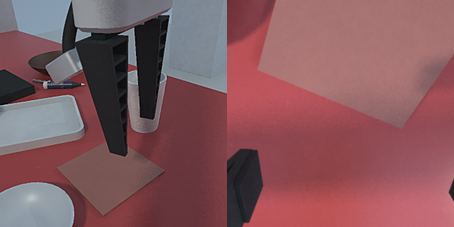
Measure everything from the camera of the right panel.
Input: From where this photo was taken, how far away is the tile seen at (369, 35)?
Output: Its depth is about 14.0 cm.
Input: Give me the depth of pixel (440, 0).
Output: Roughly 13.2 cm.
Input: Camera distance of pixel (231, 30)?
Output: I'd say 14.2 cm.
